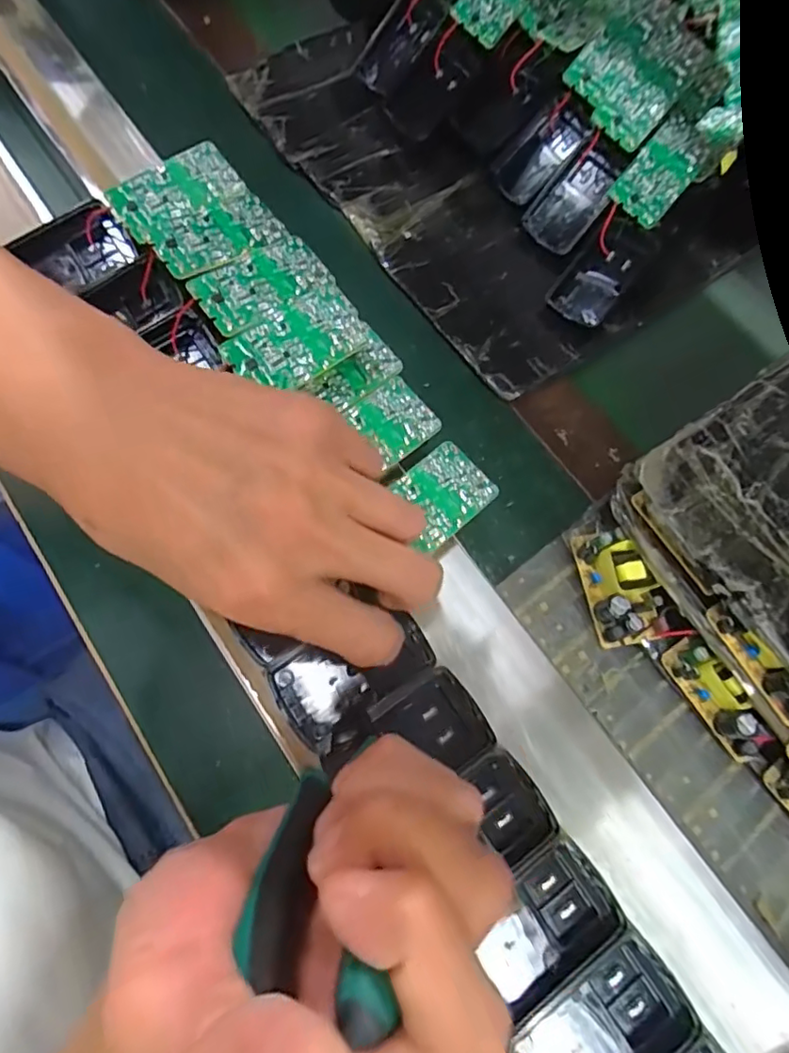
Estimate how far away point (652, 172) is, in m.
0.364
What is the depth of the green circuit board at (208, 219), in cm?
28.2
